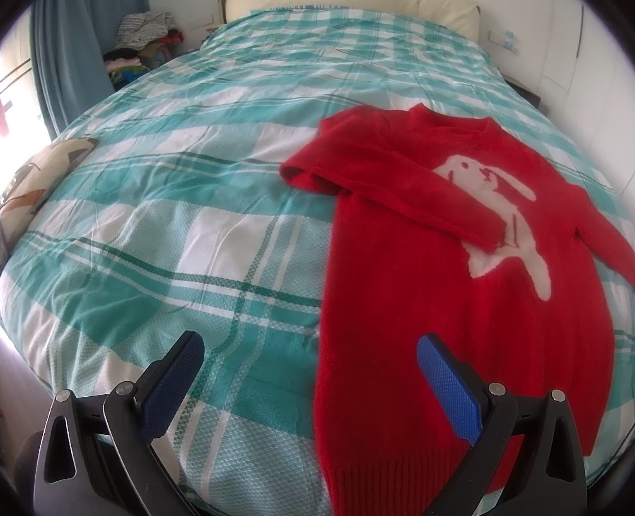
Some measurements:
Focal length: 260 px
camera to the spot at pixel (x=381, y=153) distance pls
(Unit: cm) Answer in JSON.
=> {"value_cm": 25.0}
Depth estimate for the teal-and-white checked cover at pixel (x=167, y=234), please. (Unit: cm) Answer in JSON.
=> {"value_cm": 20.7}
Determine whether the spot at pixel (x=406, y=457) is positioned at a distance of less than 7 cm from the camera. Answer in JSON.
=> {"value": false}
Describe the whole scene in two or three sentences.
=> A red long-sleeved sweater with a white animal figure on it lies on a bed with a teal and white checked cover. Two dark gripper fingers with blue pads reach in from the bottom of the view. A blue curtain and a pile of folded fabric are in the background on the left, with white walls or cabinets on the right.
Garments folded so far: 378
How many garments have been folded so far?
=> So far, 378 garments have been folded.
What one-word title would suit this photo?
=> Sweater
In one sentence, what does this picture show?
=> A gripper is positioned over a bed where a red knitted sweater with a white animal design is laid out.
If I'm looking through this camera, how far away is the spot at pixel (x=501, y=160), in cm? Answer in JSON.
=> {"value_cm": 27.8}
